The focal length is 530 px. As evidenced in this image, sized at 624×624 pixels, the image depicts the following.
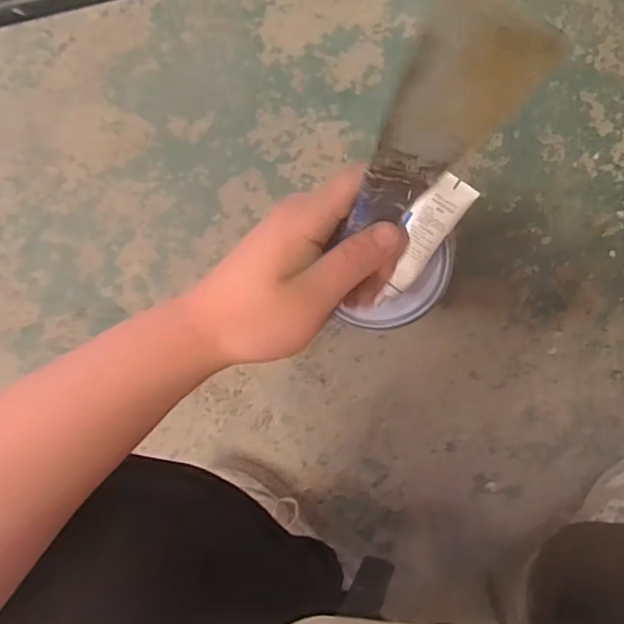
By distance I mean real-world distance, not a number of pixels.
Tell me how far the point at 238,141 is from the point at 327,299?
52.0 cm

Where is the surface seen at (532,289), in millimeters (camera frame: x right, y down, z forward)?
(291, -30, 644)

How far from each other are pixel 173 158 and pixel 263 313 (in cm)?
55.2

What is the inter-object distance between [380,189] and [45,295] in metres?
0.740

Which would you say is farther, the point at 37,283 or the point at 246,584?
the point at 37,283

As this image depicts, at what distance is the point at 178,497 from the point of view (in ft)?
1.409

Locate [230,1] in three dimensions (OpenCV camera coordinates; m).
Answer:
(-0.105, -0.425, 0.700)

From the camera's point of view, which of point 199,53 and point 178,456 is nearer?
point 199,53

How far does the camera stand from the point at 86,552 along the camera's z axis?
37.5 cm

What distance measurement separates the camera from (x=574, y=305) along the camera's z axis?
63.8 centimetres

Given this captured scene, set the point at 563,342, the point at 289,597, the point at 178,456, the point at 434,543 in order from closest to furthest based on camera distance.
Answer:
the point at 289,597 < the point at 563,342 < the point at 434,543 < the point at 178,456

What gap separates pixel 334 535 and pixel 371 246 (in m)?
0.654

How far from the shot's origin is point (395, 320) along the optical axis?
556mm

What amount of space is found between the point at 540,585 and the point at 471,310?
0.323 metres

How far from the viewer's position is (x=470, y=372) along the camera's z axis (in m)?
0.693

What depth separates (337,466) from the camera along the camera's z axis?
79.2 centimetres

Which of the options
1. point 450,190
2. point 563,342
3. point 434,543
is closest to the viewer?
point 450,190

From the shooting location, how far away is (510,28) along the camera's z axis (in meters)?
0.202

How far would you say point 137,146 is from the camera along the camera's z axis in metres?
0.781

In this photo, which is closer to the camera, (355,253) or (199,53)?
(355,253)

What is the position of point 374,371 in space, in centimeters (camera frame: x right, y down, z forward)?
(9.4, 7.7, 73.9)

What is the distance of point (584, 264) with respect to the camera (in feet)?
2.053

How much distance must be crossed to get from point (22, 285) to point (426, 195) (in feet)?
2.112
